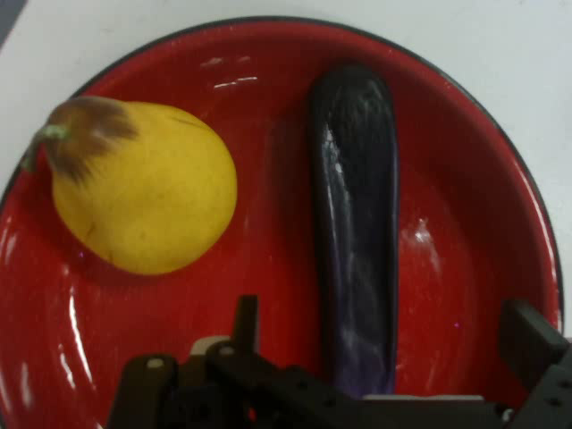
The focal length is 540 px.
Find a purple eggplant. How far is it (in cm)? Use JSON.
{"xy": [356, 223], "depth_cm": 23.3}
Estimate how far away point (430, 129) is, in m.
0.252
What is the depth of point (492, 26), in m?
0.281
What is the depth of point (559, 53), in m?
0.279
